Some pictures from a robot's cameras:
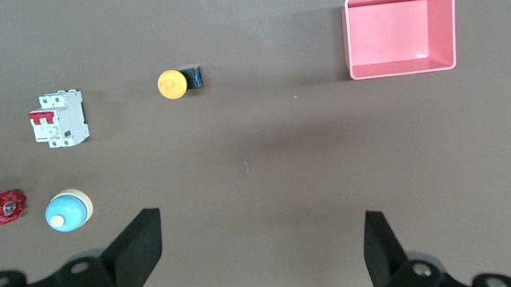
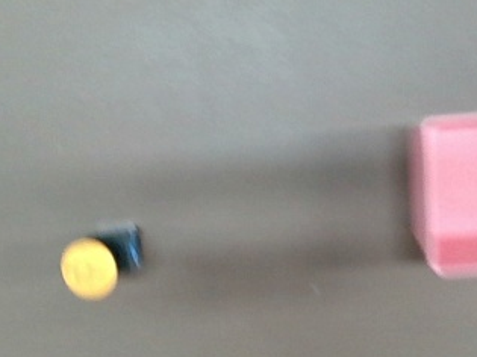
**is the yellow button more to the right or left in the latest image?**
left

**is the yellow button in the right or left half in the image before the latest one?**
left

